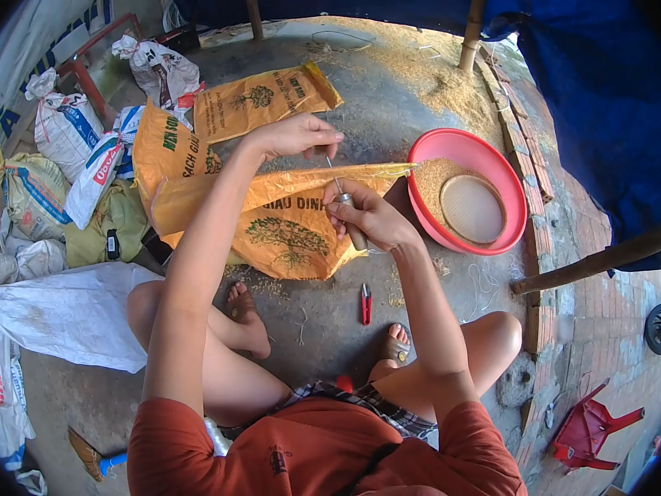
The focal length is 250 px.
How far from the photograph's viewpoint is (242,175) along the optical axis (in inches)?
10.76

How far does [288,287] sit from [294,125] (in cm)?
52.6

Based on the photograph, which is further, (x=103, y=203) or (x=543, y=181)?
(x=543, y=181)

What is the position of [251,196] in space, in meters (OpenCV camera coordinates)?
(-0.106, -0.069, 0.327)

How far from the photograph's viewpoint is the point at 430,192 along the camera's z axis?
2.635ft

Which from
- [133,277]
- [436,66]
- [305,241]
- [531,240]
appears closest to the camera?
[305,241]

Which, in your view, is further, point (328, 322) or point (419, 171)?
point (419, 171)

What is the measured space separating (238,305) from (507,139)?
4.360 ft

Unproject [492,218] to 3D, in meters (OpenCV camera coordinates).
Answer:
(0.599, -0.107, 0.798)

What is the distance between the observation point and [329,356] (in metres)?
0.66

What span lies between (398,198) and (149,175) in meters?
0.72

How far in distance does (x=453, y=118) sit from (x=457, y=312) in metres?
0.87

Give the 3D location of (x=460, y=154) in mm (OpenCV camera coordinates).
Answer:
(507, -361, 847)

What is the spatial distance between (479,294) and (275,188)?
750 millimetres

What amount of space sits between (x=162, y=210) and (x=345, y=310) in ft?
1.79

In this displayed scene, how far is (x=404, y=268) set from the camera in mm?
326

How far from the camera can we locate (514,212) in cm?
73.1

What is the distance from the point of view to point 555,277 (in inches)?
20.06

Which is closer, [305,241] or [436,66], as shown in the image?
[305,241]

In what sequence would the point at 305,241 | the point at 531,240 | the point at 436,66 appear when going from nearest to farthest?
the point at 305,241 → the point at 531,240 → the point at 436,66

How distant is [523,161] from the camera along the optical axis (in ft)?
2.81

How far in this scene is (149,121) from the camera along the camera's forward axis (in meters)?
0.40

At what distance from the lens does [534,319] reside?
655mm
